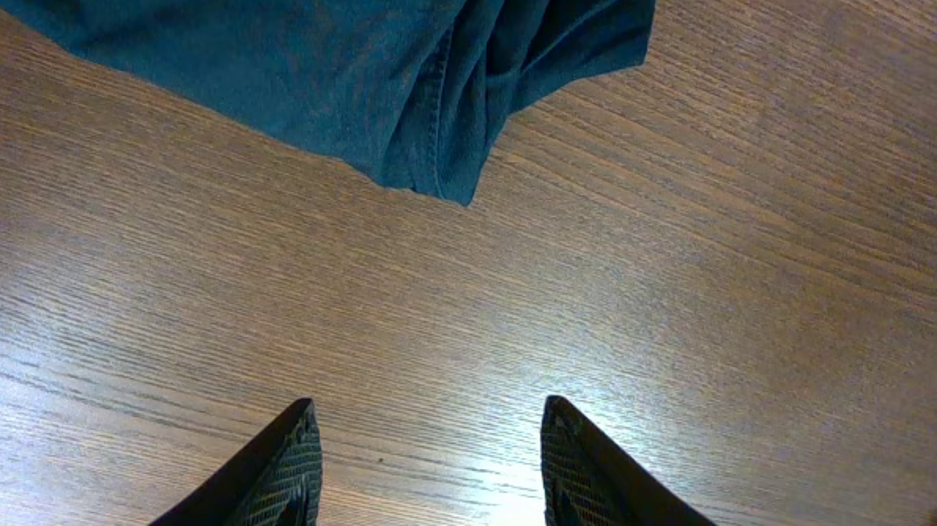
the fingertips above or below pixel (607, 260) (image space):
below
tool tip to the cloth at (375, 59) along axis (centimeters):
8.9
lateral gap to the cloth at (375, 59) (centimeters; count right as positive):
-1.7
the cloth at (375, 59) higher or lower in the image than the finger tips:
higher
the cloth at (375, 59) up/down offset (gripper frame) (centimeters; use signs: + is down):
-5.5
